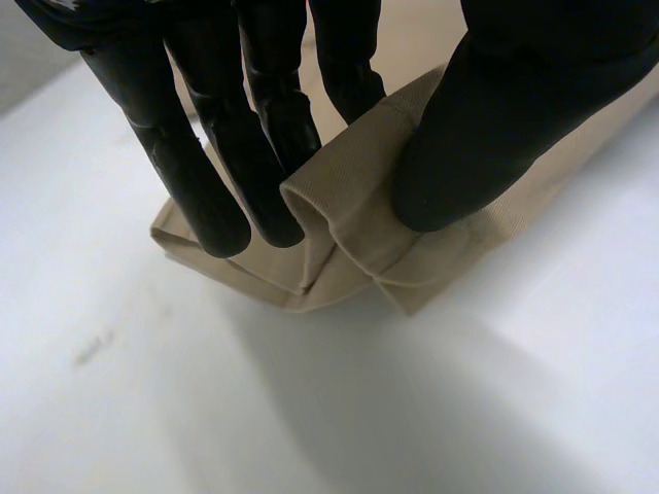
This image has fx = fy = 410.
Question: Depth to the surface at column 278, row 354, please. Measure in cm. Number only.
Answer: 18.5

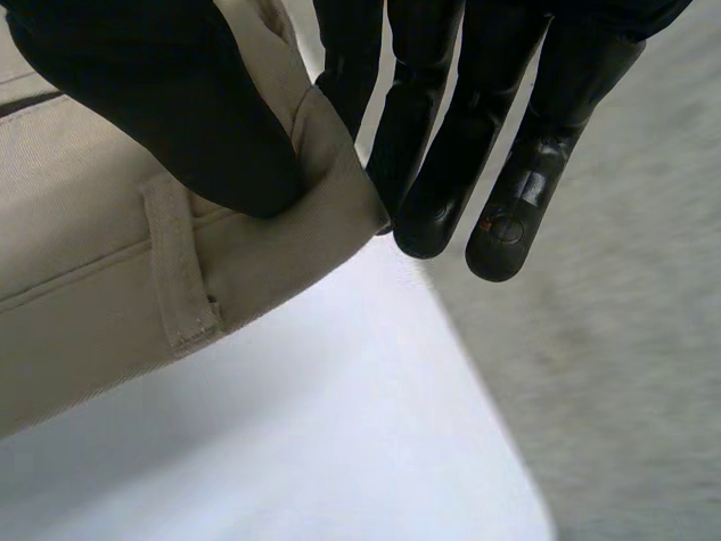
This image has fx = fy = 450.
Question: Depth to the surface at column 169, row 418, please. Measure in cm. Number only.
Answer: 31.6

